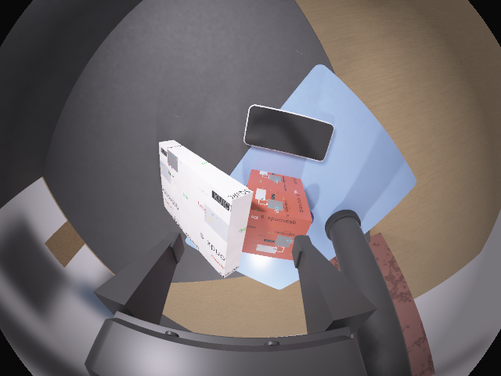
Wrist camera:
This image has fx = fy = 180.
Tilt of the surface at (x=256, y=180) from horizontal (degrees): 90
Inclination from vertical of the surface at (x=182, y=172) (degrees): 52
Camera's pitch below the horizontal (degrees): 60
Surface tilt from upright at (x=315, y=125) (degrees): 90
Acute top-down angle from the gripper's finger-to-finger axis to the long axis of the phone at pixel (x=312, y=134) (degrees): 10
